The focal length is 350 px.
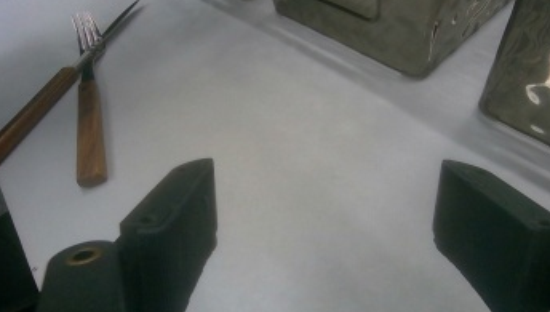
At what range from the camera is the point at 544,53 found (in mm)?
145

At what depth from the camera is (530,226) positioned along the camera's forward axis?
6.4cm

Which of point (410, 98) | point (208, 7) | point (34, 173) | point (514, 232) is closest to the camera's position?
point (514, 232)

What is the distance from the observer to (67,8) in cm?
38.2

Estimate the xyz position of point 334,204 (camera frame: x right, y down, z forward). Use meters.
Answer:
(0.032, 0.025, 0.183)

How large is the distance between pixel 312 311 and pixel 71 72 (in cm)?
27.2

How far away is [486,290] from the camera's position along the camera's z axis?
0.254ft

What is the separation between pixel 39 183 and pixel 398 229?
229mm

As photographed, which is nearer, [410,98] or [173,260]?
[173,260]

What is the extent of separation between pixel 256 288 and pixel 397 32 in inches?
6.49

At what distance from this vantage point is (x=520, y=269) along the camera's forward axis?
2.62 inches

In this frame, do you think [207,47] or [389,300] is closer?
[389,300]

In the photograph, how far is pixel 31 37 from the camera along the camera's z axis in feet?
1.18

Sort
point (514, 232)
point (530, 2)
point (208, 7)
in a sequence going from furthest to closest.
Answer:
1. point (208, 7)
2. point (530, 2)
3. point (514, 232)

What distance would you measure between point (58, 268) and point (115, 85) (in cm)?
25.1

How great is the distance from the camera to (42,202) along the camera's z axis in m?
0.23

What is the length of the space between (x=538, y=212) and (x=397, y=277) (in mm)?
97

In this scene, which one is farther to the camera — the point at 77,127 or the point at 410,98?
the point at 77,127

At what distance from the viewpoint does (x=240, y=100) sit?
0.24 m

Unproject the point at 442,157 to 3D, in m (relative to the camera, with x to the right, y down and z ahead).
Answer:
(0.092, 0.001, 0.185)

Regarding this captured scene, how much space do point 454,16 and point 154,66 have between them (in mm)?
224

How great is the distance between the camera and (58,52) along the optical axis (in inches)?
13.09

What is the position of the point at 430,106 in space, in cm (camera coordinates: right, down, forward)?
(9.5, -3.0, 20.7)
